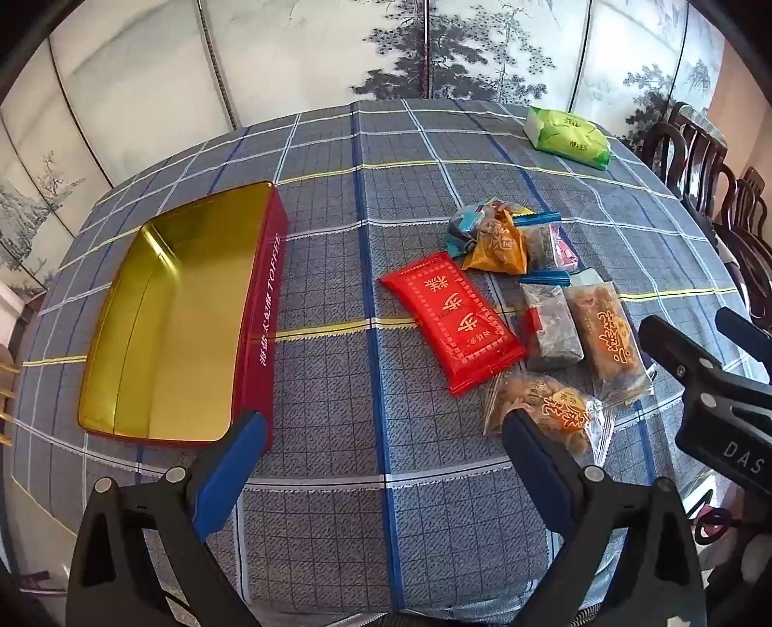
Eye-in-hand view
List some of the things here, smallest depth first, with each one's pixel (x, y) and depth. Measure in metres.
clear plastic snack bag: [570, 417], 0.152 m
clear plastic snack bag: [620, 374], 0.158 m
clear plastic snack bag: [549, 333], 0.177 m
red snack package: [470, 342], 0.190 m
clear plastic snack bag: [547, 249], 0.200 m
orange snack package: [500, 246], 0.213 m
gold and red box: [182, 345], 0.217 m
blue snack package: [461, 235], 0.227 m
green tissue pack: [561, 133], 0.309 m

